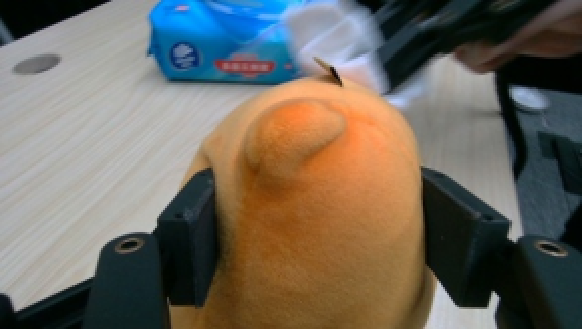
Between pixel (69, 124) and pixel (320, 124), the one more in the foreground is pixel (320, 124).
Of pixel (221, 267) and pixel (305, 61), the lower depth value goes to pixel (221, 267).
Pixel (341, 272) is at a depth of 0.070m.
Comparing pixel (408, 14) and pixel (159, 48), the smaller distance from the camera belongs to pixel (408, 14).
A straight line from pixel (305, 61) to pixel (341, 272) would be 0.091m long.
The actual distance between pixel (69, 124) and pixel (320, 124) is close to 0.298m.
